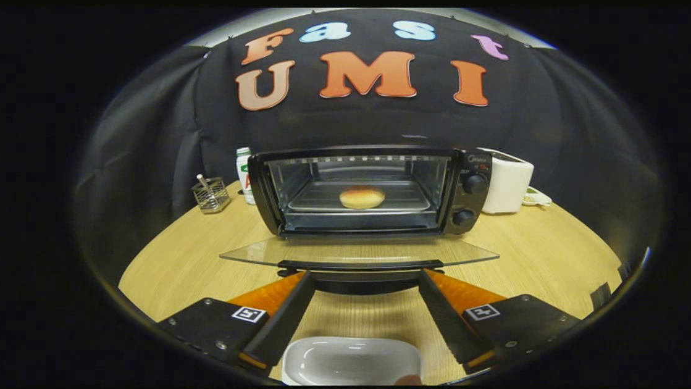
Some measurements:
Does the point at (239, 280) or the metal tray near (313, 202) sit farther from the camera?
a: the metal tray near (313, 202)
b: the point at (239, 280)
a
From the camera's point of view, is the point at (288, 184) more than 17 centimetres away?
a: No
b: Yes
b
What's the depth of the point at (252, 249) in this frame?
a: 33.1 centimetres
b: 20.2 centimetres
a
I want the one farther from the camera, the point at (409, 188) or the point at (402, 120).
a: the point at (402, 120)
b: the point at (409, 188)
a
Measure the metal tray near (313, 202) to the point at (288, 184), straight line.
a: 0.8 centimetres
b: 1.6 centimetres
c: 6.2 centimetres
d: 3.2 centimetres
c
Depth reading at the point at (251, 77)?
a: 70.1 centimetres
b: 14.6 centimetres
c: 32.0 centimetres
d: 153.7 centimetres
a
Does the point at (330, 102) fall at a range of less than 170 centimetres from the camera?
a: Yes
b: No
a
